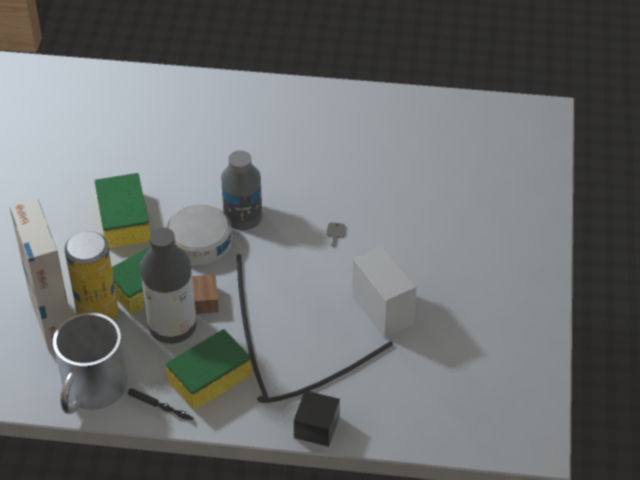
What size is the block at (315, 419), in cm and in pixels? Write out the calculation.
Physical span ~ 5.7 cm
Endpoints: (310, 441), (322, 394)
Span in pixels = sqrt((322 - 310)**2 + (441 - 394)**2) = 49 px
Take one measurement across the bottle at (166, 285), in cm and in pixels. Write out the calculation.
Physical span ~ 6.0 cm
Endpoints: (143, 288), (192, 282)
Span in pixels = sqrt((192 - 143)**2 + (288 - 282)**2) = 49 px
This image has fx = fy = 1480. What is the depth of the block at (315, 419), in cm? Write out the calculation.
Distance = focal length * physical span / span in pixels = 1480 * 5.7 / 49 = 172.2 cm
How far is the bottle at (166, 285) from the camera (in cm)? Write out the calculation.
Distance = focal length * physical span / span in pixels = 1480 * 6.0 / 49 = 181.2 cm
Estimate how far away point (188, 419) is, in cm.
178.5
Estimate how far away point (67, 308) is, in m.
1.815
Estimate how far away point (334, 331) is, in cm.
187.9
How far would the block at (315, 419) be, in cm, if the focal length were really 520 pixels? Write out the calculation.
Distance = focal length * physical span / span in pixels = 520 * 5.7 / 49 = 60.5 cm
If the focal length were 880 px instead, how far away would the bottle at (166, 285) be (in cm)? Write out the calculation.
Distance = focal length * physical span / span in pixels = 880 * 6.0 / 49 = 107.8 cm
